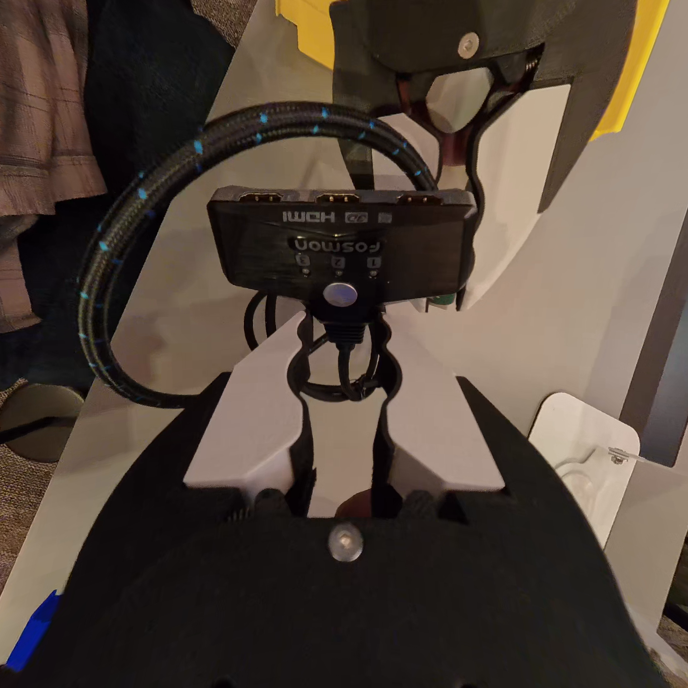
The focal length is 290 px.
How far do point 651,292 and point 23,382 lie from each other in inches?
54.66

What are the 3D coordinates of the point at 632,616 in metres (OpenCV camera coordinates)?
(0.271, 0.256, 0.271)

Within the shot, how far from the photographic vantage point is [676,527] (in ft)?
1.326

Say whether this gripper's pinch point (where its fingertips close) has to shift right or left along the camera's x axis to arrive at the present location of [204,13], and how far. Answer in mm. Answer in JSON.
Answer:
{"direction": "left", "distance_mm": 436}

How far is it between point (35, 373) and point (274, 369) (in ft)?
1.158

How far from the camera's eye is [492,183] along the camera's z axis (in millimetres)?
114

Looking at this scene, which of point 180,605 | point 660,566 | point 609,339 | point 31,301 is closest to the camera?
point 180,605

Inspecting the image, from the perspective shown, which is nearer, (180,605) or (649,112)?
(180,605)

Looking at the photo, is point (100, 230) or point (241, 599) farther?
point (100, 230)

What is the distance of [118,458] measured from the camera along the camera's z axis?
25.6 cm

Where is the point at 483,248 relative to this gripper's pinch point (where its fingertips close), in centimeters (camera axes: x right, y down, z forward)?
(6.2, -2.8, -2.4)

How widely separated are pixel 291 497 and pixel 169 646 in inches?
10.58

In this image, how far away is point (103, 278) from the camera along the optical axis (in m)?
0.078

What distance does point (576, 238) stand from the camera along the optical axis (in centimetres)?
35.5

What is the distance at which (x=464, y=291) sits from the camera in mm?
144

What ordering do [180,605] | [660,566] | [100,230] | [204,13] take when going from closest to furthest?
1. [180,605]
2. [100,230]
3. [660,566]
4. [204,13]

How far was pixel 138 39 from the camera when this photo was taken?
0.838 ft

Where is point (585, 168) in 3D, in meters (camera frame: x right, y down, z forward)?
(0.296, -0.216, 0.355)

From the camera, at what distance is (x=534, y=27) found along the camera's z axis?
0.284ft

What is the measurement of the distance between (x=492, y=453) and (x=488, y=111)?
13.3 centimetres

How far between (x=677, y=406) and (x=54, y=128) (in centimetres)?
75.9

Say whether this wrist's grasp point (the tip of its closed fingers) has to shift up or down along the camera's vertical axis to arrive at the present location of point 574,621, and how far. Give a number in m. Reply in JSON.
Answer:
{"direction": "down", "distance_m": 0.054}

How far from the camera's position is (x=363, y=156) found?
117 mm

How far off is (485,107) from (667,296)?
46.5 cm

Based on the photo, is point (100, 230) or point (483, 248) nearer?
point (100, 230)

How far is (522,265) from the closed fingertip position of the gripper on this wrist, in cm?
29.2

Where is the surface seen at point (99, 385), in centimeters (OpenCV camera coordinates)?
(-21.3, 3.6, 25.1)
